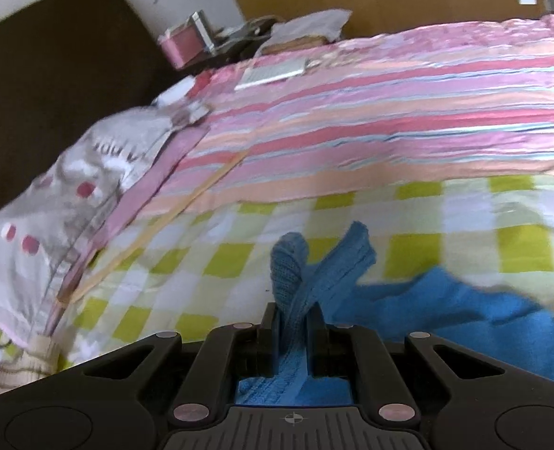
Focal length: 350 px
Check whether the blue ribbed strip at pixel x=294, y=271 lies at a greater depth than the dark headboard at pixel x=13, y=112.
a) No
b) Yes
a)

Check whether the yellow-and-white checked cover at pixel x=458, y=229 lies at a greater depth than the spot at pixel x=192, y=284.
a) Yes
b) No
b)

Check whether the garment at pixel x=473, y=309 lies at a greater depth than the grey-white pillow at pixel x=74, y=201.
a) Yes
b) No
b)

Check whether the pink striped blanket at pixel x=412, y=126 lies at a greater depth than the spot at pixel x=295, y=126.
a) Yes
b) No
b)

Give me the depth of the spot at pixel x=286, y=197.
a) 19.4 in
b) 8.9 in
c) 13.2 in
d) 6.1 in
a)

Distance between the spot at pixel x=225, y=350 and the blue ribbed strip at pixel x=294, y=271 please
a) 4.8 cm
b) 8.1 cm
b)

